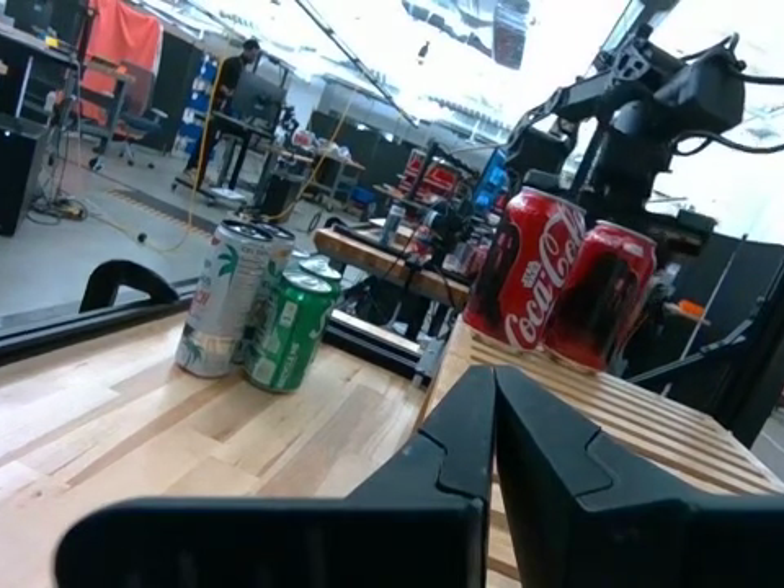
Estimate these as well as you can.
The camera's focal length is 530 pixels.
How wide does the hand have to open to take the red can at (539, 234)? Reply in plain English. Best guess: 67 millimeters.
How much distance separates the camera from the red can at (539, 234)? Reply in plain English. About 420 millimeters.
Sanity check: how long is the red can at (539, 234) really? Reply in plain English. around 122 millimeters
